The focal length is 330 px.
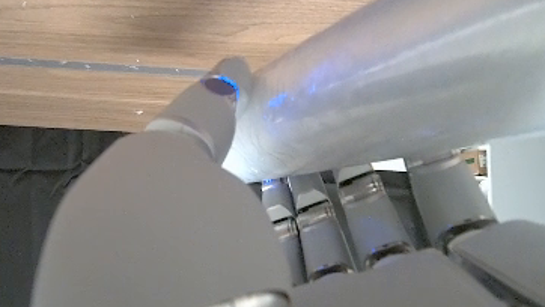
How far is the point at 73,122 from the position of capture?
0.56 m

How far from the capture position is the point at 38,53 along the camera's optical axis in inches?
13.02

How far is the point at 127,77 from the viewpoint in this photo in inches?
15.20

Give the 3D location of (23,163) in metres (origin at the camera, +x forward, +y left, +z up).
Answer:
(0.650, 0.518, -0.019)

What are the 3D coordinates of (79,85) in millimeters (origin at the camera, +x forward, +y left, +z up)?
(408, 243, 78)

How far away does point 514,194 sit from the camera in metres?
1.59

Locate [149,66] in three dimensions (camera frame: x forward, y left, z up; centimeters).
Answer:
(36.0, 13.4, 8.5)

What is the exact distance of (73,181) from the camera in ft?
2.18

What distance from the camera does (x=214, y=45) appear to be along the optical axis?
0.32 meters

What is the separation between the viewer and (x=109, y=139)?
0.68 meters

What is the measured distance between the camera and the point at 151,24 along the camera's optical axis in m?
0.29

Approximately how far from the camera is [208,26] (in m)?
0.29

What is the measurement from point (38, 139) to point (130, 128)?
238 millimetres
